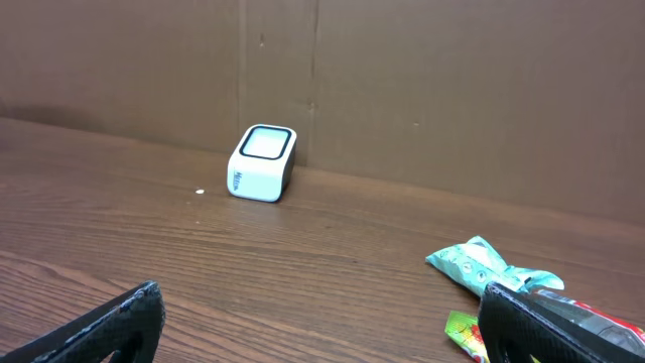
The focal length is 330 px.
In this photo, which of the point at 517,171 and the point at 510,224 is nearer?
the point at 510,224

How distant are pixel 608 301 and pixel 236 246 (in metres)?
0.44

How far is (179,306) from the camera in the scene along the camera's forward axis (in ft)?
1.04

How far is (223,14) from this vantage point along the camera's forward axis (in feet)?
1.97

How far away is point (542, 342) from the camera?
0.07 metres

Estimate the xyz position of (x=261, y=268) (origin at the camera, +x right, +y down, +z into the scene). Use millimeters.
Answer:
(-67, 103, 379)

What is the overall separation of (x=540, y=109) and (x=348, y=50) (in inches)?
13.11

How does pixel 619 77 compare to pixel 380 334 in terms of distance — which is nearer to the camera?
pixel 380 334

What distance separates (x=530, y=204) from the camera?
591 millimetres

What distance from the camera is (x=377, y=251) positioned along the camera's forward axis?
425 mm

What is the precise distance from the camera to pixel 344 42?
56.8 cm

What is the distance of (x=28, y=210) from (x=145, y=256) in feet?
0.70

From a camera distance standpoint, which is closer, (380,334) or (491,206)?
(380,334)

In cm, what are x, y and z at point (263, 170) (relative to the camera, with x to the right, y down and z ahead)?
(-8.6, -1.4, 50.5)

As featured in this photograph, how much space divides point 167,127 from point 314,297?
0.56 meters

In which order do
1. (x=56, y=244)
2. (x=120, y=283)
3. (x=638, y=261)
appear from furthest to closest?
(x=638, y=261)
(x=56, y=244)
(x=120, y=283)

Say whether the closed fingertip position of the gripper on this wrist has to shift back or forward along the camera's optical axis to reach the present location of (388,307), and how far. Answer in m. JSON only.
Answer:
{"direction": "forward", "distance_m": 0.246}

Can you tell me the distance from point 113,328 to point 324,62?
0.57m

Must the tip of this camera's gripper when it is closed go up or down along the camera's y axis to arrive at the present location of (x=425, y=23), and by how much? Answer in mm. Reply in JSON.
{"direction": "up", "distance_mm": 288}

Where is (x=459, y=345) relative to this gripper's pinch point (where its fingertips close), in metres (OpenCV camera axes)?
(0.126, 0.114, 0.197)

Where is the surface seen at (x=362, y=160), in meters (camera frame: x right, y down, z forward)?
(0.083, -0.037, 0.640)

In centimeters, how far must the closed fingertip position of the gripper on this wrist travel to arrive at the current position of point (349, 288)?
28.0

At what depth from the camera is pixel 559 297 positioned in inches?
12.31

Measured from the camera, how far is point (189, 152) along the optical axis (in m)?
0.68

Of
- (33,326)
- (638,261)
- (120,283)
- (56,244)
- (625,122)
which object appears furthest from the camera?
(625,122)

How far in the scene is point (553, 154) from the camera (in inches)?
21.61

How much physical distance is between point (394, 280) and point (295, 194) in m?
0.24
